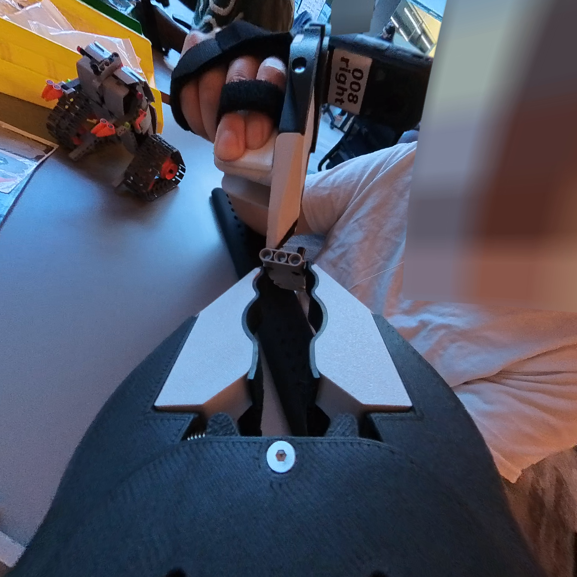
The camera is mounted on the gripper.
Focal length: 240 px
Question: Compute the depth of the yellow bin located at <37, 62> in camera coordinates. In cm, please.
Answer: Roughly 34.5 centimeters.

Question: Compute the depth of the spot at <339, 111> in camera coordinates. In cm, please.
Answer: Roughly 414.4 centimeters.

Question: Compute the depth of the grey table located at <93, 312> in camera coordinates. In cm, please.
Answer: Roughly 27.3 centimeters.

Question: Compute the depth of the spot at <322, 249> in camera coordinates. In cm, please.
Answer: Roughly 44.9 centimeters.

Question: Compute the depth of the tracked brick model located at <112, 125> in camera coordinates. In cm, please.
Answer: Roughly 29.7 centimeters.

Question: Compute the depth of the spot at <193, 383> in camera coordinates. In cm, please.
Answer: Roughly 6.9 centimeters.

